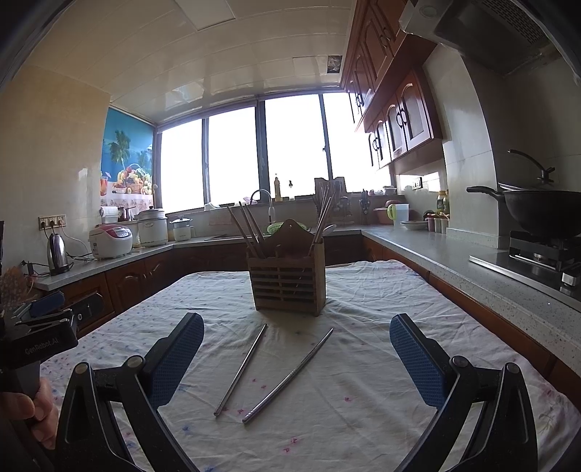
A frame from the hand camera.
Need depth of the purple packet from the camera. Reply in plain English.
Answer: I don't see the purple packet anywhere in the frame.
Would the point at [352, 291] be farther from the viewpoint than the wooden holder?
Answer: yes
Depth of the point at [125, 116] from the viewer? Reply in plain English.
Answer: The point at [125, 116] lies at roughly 1452 mm from the camera.
